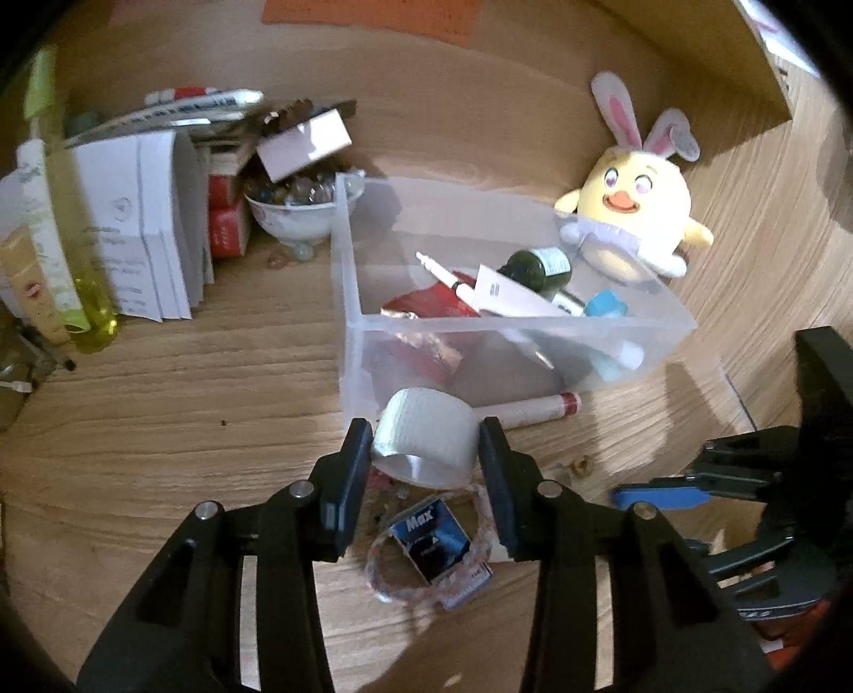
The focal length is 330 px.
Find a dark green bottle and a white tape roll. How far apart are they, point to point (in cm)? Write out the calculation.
Dark green bottle: at (543, 270), depth ≈ 25.2 cm
White tape roll: at (425, 441), depth ≈ 10.3 cm
Difference across the image ≈ 13.3 cm
Depth difference = 25.2 − 10.3 = 14.9 cm
Straight-line distance = √(difference across the image² + depth difference²) = √(13.3² + 14.9²) = 20.0 cm
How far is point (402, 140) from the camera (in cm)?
29.7
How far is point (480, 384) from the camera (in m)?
0.167
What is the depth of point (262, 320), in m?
0.204
